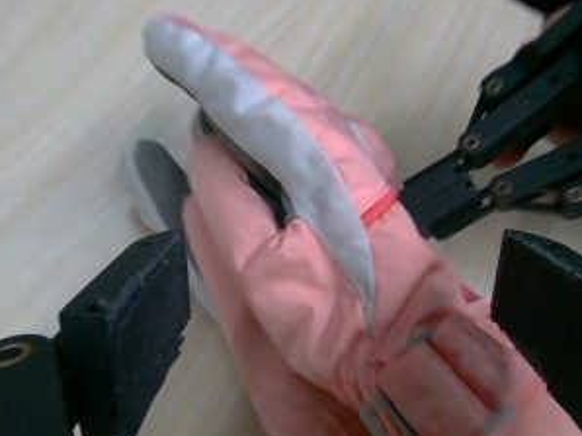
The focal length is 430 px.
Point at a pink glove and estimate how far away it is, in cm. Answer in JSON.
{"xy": [389, 380], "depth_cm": 11.4}
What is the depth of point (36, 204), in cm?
18.4
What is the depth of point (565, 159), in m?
0.138
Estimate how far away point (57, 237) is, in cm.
18.1
